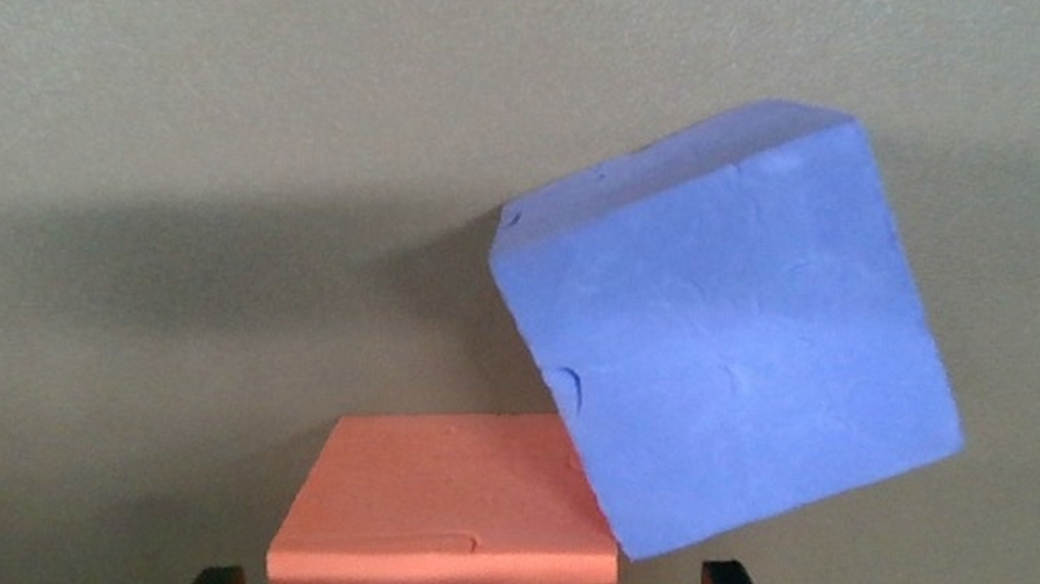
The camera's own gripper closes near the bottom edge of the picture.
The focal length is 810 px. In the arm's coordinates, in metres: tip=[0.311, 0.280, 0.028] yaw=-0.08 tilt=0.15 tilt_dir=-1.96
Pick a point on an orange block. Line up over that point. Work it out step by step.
Orange block: pixel (444, 553)
Where the gripper would land: (476, 580)
Offset right in the picture ≈ -0.003 m
Offset up in the picture ≈ 0.022 m
Picture right, in the arm's axes = (cos(yaw), sin(yaw)) = (cos(-0.08), sin(-0.08)) = (0.997, -0.080)
Picture up, in the arm's axes = (-sin(yaw), cos(yaw)) = (0.080, 0.997)
Move = offset right × picture right + offset up × picture up = -0.003 × (0.997, -0.080) + 0.022 × (0.080, 0.997) = (-0.001, 0.022) m
Target = tip + move = (0.311, 0.280) + (-0.001, 0.022) = (0.310, 0.302) m
Length of the move = √((-0.001)² + 0.022²) = 0.022 m
Already lined up (within 0.02 m)? 0.022 ≥ 0.02, so no
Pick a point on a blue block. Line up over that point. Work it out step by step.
Blue block: pixel (706, 285)
Where the gripper would land: (476, 580)
Offset right in the picture ≈ 0.039 m
Offset up in the picture ≈ 0.068 m
Picture right, in the arm's axes = (cos(yaw), sin(yaw)) = (cos(-0.08), sin(-0.08)) = (0.997, -0.080)
Picture up, in the arm's axes = (-sin(yaw), cos(yaw)) = (0.080, 0.997)
Move = offset right × picture right + offset up × picture up = 0.039 × (0.997, -0.080) + 0.068 × (0.080, 0.997) = (0.044, 0.065) m
Target = tip + move = (0.311, 0.280) + (0.044, 0.065) = (0.355, 0.345) m
Length of the move = √(0.044² + 0.065²) = 0.078 m
Already lined up (within 0.02 m)? 0.078 ≥ 0.02, so no
